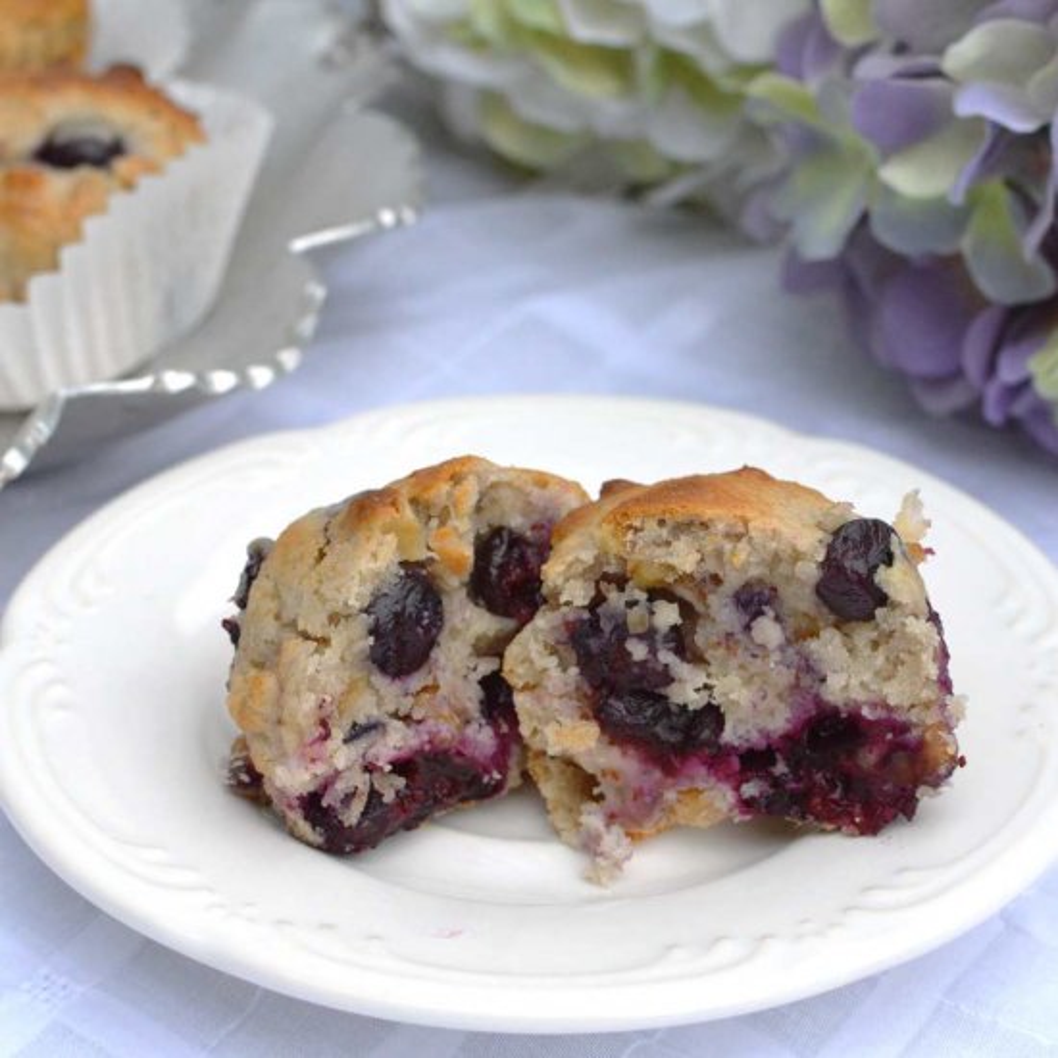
> How far do you reckon the flower petal @ column 926, row 322 is from the muffin half @ column 389, row 649? Tell me briefly.
Somewhere around 6.9 inches.
> Do you know how wide the flower petal @ column 926, row 322 is? Tell me briefly.
About 0.9 inches.
> Before I do anything, I need to know how wide the muffin half @ column 389, row 649 is. Tell me briefly.
Around 1.8 inches across.
> Need depth of the muffin half @ column 389, row 649 from the camera. Tell me briefly.
Around 15.1 inches.
